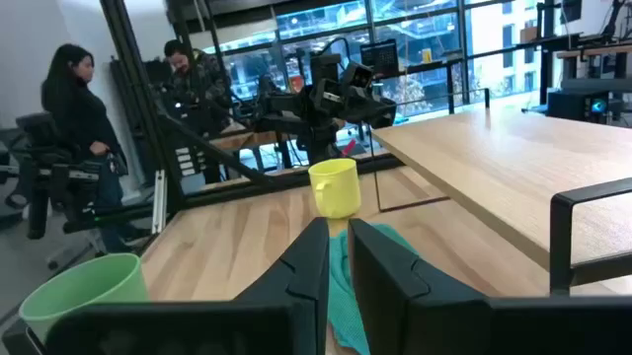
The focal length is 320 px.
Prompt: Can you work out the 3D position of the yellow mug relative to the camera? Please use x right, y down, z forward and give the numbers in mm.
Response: (33, 8, 543)

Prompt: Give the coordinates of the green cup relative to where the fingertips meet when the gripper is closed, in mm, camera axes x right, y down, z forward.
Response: (-208, 80, 187)

